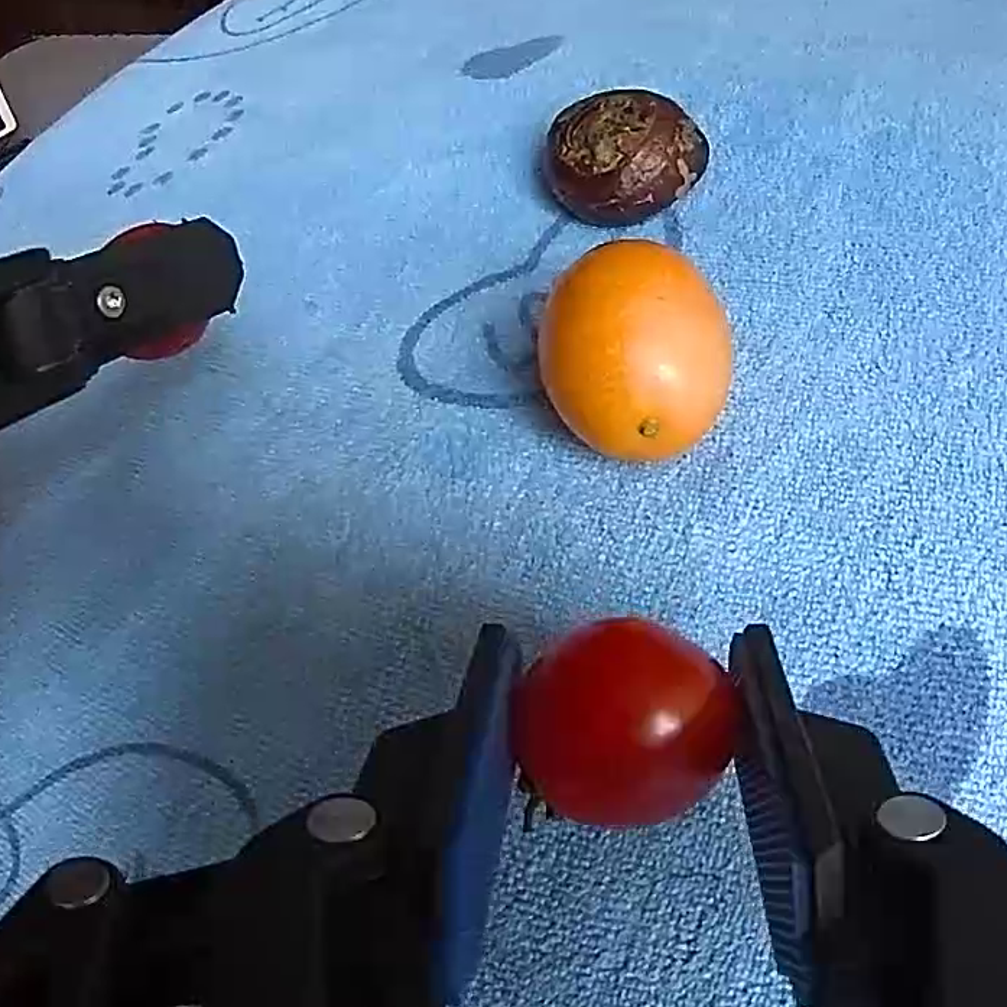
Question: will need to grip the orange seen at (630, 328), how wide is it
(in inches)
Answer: 1.4 in

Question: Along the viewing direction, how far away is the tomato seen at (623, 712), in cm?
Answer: 10.2 cm

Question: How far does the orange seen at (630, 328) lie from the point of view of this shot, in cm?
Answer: 15.4 cm

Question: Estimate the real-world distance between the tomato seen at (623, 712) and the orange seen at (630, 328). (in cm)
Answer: 7.3 cm

